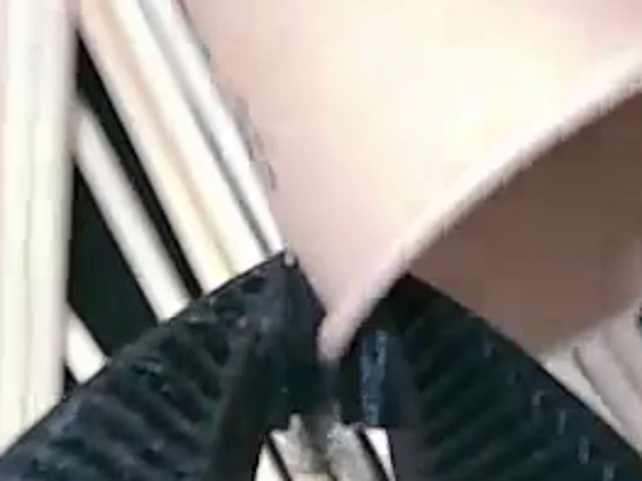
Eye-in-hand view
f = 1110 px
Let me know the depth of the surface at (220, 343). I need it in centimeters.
12.2 centimeters
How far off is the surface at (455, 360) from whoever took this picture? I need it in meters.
0.119 meters
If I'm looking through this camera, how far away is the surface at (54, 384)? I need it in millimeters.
197 millimeters
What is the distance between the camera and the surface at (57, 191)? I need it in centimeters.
19.3 centimeters
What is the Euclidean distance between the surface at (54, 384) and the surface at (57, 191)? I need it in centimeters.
3.3 centimeters
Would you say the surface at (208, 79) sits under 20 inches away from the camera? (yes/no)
yes
